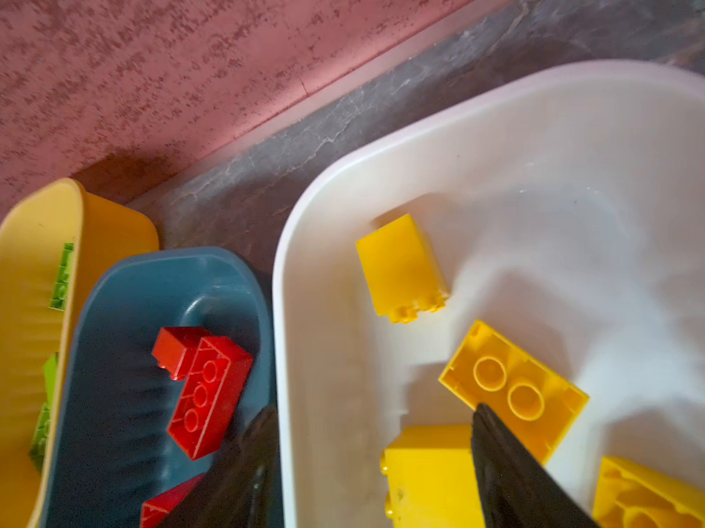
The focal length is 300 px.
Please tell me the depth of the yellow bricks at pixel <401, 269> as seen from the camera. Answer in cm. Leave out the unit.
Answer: 14.1
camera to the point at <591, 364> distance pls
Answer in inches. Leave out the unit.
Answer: 5.0
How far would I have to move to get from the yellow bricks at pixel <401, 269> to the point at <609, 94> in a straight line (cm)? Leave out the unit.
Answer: 9.5
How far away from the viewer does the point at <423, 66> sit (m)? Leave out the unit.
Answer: 0.190
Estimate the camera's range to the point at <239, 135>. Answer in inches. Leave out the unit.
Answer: 11.4
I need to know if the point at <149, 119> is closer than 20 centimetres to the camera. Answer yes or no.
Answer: no
